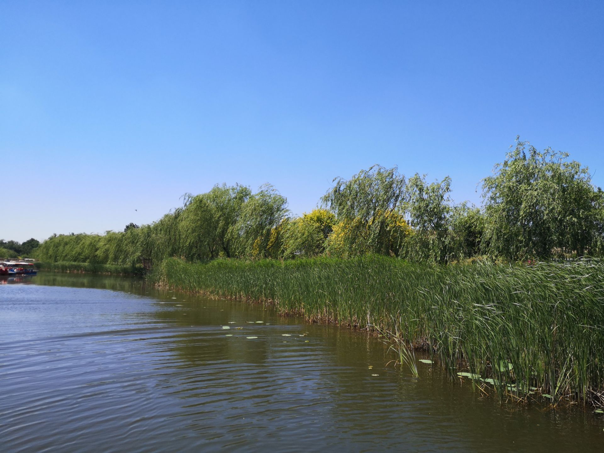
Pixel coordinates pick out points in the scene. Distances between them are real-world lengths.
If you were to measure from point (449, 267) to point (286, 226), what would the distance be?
1844cm

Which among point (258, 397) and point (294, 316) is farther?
point (294, 316)

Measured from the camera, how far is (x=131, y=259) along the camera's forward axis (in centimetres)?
3975

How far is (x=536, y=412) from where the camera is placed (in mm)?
5336

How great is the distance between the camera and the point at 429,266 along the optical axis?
10781mm

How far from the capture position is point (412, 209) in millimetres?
17438

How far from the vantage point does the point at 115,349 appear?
8.77 metres

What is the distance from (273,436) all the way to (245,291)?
579 inches

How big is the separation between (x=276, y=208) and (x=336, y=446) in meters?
24.2

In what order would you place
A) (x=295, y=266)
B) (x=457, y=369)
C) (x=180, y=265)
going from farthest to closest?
(x=180, y=265), (x=295, y=266), (x=457, y=369)

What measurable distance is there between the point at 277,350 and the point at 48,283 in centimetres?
3102

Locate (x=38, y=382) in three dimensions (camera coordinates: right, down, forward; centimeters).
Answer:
(-409, 242, 629)

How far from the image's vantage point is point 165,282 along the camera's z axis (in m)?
28.9

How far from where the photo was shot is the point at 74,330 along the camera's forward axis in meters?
11.0

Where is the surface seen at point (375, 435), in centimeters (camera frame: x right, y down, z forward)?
(85, 242, 470)

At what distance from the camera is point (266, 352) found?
8812 mm

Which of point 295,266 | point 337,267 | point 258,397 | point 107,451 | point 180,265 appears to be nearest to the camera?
point 107,451

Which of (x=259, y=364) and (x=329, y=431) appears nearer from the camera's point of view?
(x=329, y=431)

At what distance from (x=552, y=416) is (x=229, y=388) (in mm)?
4455

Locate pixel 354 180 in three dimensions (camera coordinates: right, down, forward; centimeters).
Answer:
(251, -222, 1955)

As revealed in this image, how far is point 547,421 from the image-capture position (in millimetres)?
5070

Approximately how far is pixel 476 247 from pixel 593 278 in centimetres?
1701

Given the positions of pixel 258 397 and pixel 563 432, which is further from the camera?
pixel 258 397
